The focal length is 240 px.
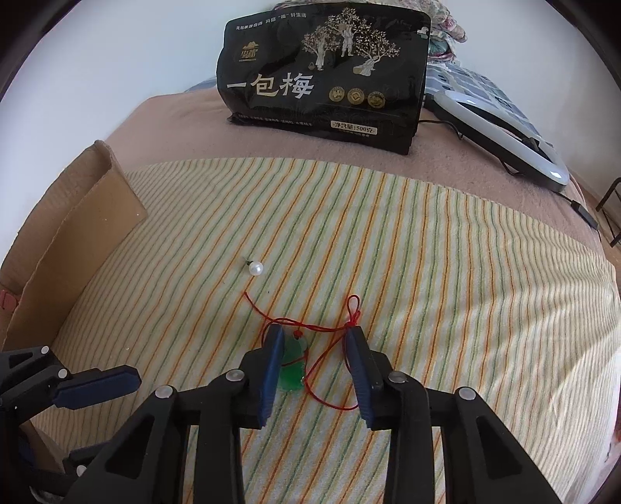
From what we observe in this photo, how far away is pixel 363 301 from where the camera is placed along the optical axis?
129mm

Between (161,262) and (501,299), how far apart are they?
9.38 inches

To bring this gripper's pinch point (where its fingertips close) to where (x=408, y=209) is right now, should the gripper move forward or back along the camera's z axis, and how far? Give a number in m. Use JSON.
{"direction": "forward", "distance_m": 0.031}

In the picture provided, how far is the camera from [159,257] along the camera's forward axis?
0.153 meters

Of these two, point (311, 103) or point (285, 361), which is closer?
point (285, 361)

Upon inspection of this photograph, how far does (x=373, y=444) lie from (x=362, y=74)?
0.272 m

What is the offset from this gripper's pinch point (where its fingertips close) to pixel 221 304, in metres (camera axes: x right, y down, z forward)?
(-0.054, -0.016, 0.003)

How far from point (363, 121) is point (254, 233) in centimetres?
14.8

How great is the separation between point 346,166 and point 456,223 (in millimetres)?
98

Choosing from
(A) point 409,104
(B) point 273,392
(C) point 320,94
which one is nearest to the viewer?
(B) point 273,392

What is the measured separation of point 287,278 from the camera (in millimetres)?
139

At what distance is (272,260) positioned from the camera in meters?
0.147

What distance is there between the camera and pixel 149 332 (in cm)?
12.4

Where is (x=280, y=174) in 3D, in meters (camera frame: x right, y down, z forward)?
(-0.026, -0.079, 0.185)

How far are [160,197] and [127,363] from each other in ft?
0.503

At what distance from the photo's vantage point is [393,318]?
0.404 ft

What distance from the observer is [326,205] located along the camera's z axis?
166mm

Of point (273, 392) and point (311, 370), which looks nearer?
point (273, 392)

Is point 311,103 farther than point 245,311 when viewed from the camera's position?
Yes

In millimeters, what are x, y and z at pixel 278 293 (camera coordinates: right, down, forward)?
(-19, 14, 135)

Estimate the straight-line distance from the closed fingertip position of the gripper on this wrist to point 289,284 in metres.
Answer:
0.032

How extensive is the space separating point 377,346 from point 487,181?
209 millimetres

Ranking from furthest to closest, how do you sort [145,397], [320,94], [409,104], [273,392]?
[320,94] > [409,104] > [145,397] > [273,392]

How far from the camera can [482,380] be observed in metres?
0.099

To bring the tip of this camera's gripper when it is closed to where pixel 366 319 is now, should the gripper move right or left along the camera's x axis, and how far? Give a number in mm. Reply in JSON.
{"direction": "right", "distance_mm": 28}

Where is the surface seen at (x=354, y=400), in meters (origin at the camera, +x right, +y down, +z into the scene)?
(0.021, 0.064, 0.104)

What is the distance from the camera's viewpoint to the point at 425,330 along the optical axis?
118 mm
